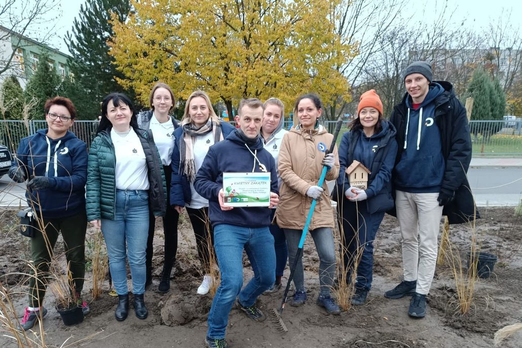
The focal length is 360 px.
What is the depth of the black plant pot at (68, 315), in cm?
305.5
